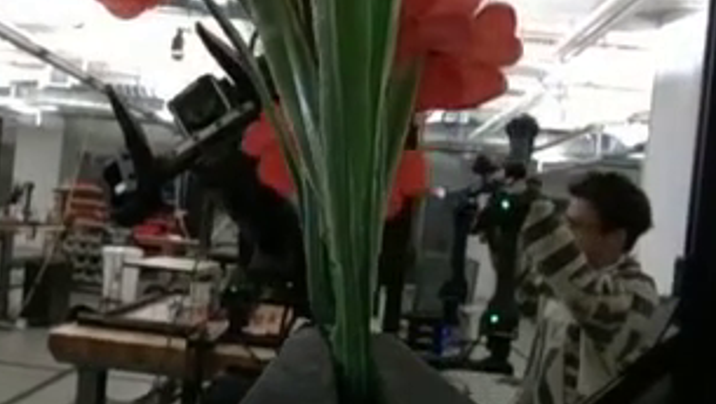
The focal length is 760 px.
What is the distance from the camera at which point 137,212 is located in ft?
1.847

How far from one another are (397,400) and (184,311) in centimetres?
203.4

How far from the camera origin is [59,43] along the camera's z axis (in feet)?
16.930

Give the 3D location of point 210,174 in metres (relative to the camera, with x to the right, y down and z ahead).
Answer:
(-0.113, -0.020, 0.572)

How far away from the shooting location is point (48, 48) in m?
5.090

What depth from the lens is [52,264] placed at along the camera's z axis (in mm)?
5364

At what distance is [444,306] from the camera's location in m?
2.571

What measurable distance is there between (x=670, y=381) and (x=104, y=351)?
1.306 m

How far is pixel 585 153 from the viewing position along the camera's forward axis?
5.242m

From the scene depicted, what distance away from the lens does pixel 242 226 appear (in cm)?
60.8

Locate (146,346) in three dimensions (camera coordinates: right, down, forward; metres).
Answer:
(-0.471, 0.321, 1.640)

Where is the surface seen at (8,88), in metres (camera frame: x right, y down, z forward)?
(-2.443, -0.796, 5.127)

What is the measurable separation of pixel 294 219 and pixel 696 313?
1.098 ft

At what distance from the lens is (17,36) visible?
4.958 metres

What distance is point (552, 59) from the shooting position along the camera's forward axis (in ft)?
16.824
